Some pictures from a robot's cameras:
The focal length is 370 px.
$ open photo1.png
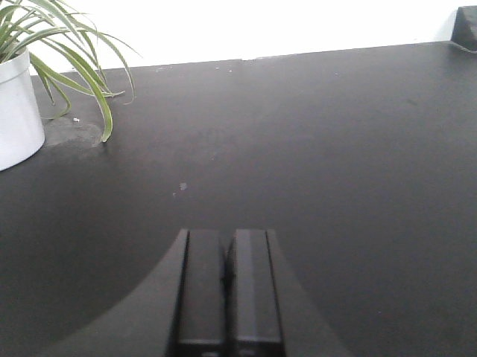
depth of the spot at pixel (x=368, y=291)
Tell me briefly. 27 cm from the camera.
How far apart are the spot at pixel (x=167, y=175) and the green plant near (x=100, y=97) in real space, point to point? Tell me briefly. Somewhere around 19 cm.
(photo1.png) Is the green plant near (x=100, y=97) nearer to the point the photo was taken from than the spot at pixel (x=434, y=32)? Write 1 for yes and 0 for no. 1
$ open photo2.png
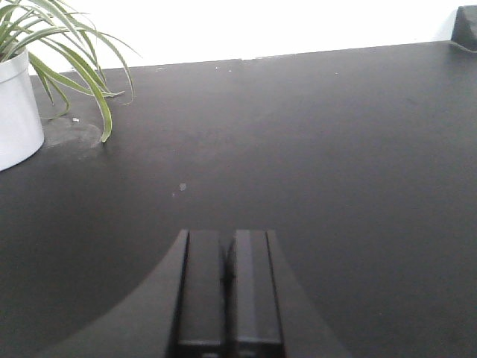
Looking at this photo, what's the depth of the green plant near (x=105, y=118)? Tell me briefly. Somewhere near 54 cm.
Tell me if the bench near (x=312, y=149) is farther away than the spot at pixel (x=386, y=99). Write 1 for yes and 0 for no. 0
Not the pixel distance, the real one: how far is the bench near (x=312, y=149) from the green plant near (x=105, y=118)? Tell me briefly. I get 30 cm.
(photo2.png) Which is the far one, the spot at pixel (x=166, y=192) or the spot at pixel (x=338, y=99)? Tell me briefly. I think the spot at pixel (x=338, y=99).
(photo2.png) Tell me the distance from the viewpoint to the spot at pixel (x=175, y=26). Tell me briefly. About 78 cm.
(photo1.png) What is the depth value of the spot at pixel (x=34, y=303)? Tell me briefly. 28 cm or so.
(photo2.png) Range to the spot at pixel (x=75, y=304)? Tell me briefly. Somewhere near 28 cm.
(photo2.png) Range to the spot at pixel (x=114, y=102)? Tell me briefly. Depth: 65 cm.
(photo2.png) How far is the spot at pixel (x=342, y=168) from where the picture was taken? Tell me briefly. Around 41 cm.
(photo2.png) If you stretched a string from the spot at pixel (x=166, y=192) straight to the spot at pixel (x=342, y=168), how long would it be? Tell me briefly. 20 cm or so.
